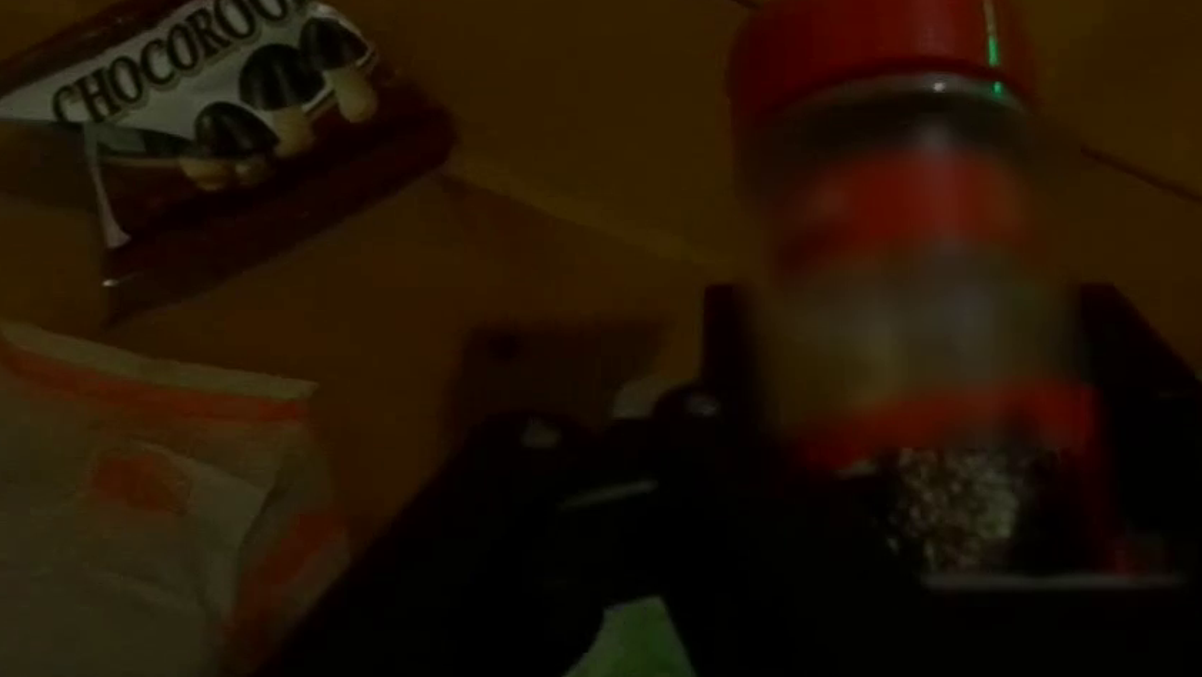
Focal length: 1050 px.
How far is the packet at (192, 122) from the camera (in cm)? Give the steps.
True size ≈ 8.0 cm
Opposite edges: (122, 0), (267, 254)
Size in pixels = sqrt((267 - 122)^2 + (254 - 0)^2) = 292 px
Depth = focal length * true size / size in pixels = 1050 * 8.0 / 292 = 28.8 cm
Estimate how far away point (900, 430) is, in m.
0.129
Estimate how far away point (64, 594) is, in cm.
23.8
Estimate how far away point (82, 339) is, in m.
0.303
